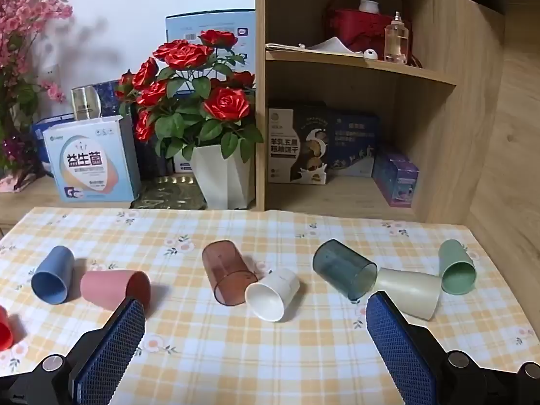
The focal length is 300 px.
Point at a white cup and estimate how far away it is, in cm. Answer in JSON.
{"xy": [270, 296], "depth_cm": 43.2}
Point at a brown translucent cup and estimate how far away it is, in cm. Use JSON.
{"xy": [229, 276], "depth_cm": 42.2}
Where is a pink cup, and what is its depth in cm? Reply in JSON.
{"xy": [105, 289], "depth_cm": 40.0}
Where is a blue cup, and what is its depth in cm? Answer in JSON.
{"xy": [59, 265], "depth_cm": 43.8}
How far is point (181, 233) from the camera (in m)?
0.619
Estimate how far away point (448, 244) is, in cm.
49.6
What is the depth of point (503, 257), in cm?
47.7
